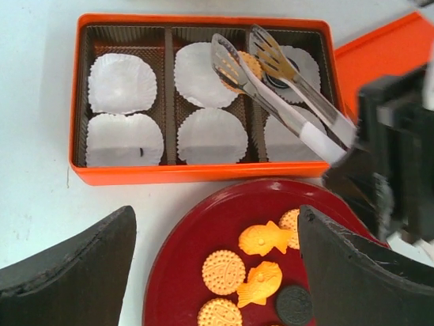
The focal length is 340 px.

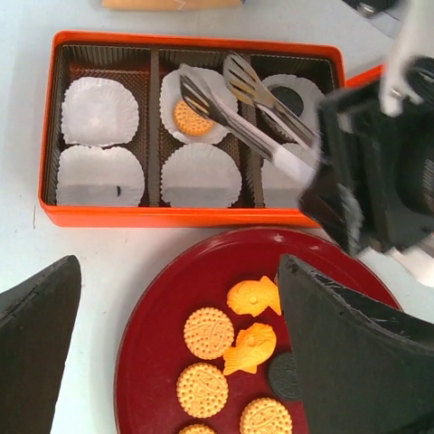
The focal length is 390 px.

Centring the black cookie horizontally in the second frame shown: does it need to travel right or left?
Left
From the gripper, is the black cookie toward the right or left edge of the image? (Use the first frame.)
Right
